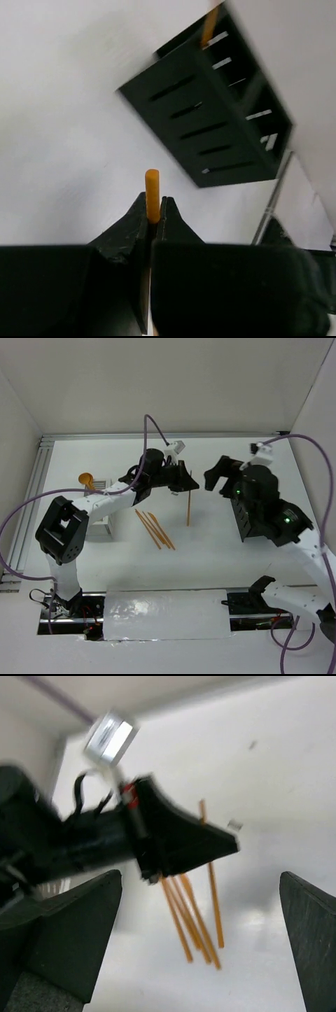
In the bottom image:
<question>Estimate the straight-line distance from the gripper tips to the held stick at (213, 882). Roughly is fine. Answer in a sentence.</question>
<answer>That's about 0.34 m.</answer>
